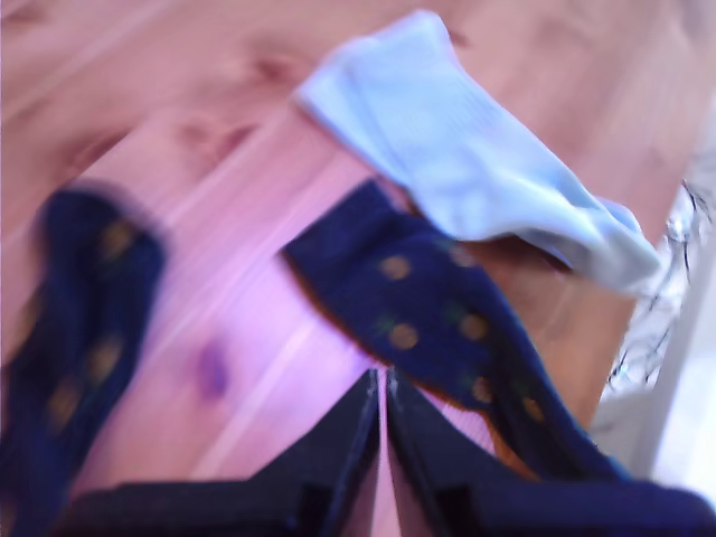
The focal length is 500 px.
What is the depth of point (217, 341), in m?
0.260
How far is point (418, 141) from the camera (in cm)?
31.9
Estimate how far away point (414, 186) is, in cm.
31.6
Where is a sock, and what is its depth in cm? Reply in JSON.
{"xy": [394, 94], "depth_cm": 32.5}
